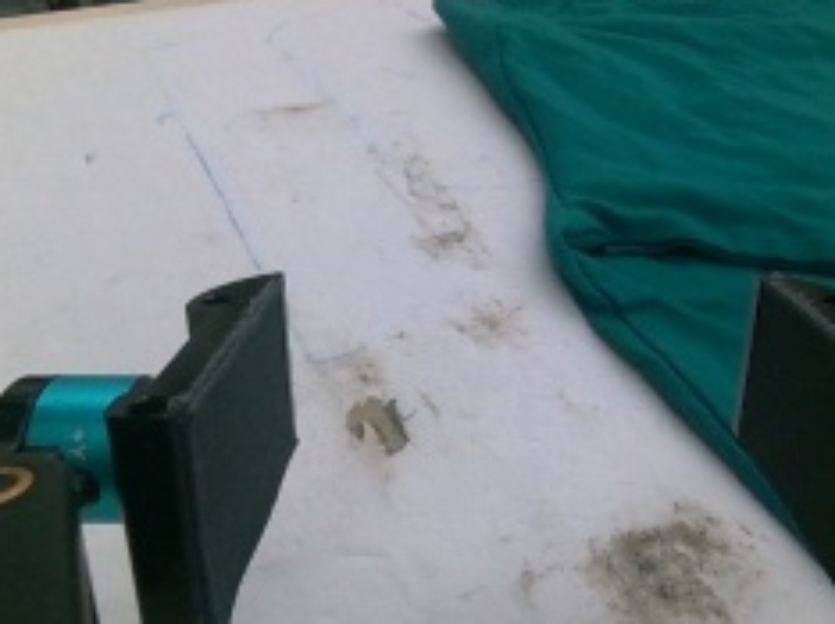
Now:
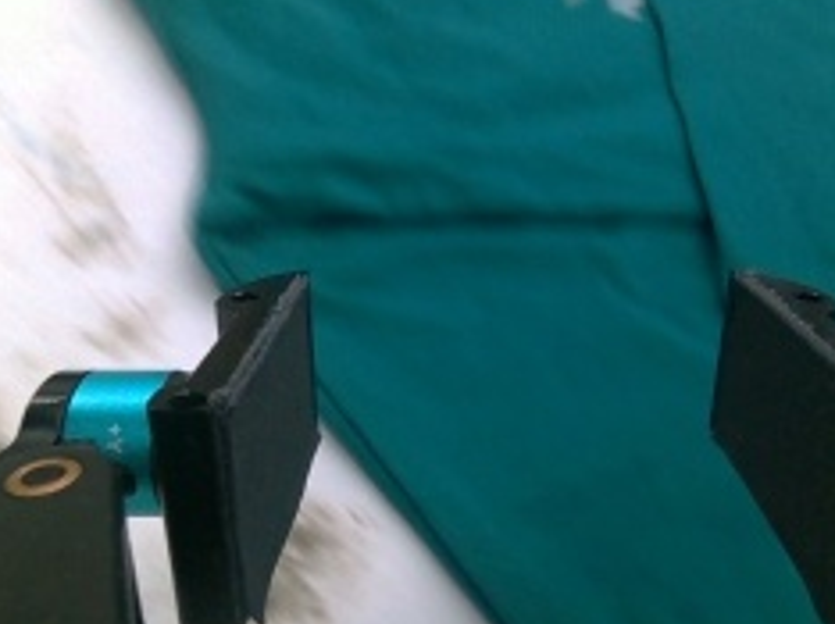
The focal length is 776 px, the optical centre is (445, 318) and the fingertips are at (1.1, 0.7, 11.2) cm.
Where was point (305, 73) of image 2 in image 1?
[630, 120]
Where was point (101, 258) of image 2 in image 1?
[459, 259]
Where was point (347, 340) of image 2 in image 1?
[716, 361]
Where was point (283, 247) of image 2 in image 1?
[636, 269]
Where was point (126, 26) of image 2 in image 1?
[452, 66]
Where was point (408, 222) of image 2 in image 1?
[756, 262]
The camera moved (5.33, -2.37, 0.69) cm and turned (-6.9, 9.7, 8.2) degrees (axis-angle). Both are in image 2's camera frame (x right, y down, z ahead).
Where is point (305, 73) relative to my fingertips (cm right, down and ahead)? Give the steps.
Same point in image 1: (630, 120)
Lens distortion: small
Corrected for the turn = (630, 120) rotated by (6.9, -9.7, -8.2) degrees = (463, 7)
Shift in x = 463 - 305 = 158 px
Pixels from centre = 463 - 445 = 18 px
Depth = (focal length * move right - pixels from centre * move ahead) / shift = (776 * 5.33 - 18 * 0.69) / 158 = (4136.08 - 12.42) / 158 = 4123.66 / 158 = 26.1 cm
Right of the camera = (x - centre x) * depth / focal length = (305 - 445) * 26.1 / 776 = -4.7 cm
Down from the camera = (y - centre y) * depth / focal length = (73 - 318) * 26.1 / 776 = -8.2 cm
From the fingertips = (right, down, depth) - fingertips = (-4.7, -8.2, 26.1) - (1.1, 0.7, 11.2) = (-5.8, -8.9, 14.9) cm
Between the fingers? no
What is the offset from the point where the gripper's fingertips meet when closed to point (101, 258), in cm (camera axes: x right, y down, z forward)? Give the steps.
Same point in image 1: (459, 259)
Lens distortion: small
Corrected for the turn = (459, 259) rotated by (6.9, -9.7, -8.2) degrees = (310, 171)
Shift in x = 310 - 101 = 209 px
Pixels from centre = 310 - 445 = -135 px
Depth = (focal length * move right - pixels from centre * move ahead) / shift = (776 * 5.33 - (-135) * 0.69) / 209 = (4136.08 - (-93.15)) / 209 = 4229.23 / 209 = 20.2 cm
Right of the camera = (x - centre x) * depth / focal length = (101 - 445) * 20.2 / 776 = -9.0 cm
Down from the camera = (y - centre y) * depth / focal length = (258 - 318) * 20.2 / 776 = -1.6 cm
From the fingertips = (right, down, depth) - fingertips = (-9.0, -1.6, 20.2) - (1.1, 0.7, 11.2) = (-10.1, -2.3, 9.0) cm
Between the fingers? no
